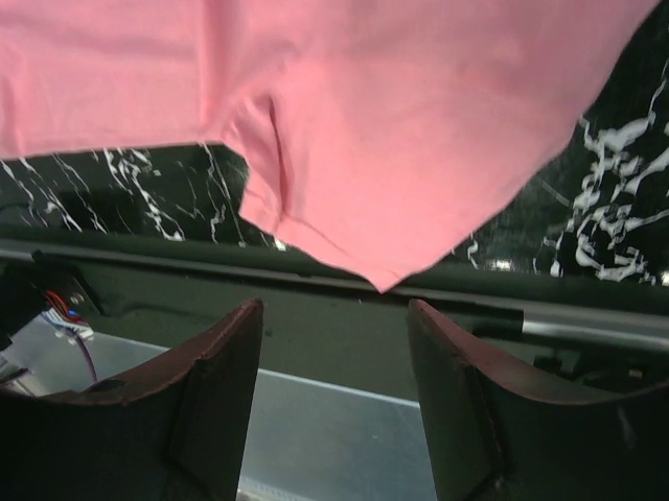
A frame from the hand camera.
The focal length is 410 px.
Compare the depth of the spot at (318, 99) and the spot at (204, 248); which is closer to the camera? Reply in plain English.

Should be the spot at (318, 99).

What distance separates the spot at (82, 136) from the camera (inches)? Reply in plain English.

That's 12.4 inches.

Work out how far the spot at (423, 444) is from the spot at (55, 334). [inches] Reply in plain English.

They're about 20.4 inches apart.

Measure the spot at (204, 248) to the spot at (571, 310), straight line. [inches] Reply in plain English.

I get 11.2 inches.

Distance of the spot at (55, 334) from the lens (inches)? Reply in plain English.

About 22.6 inches from the camera.

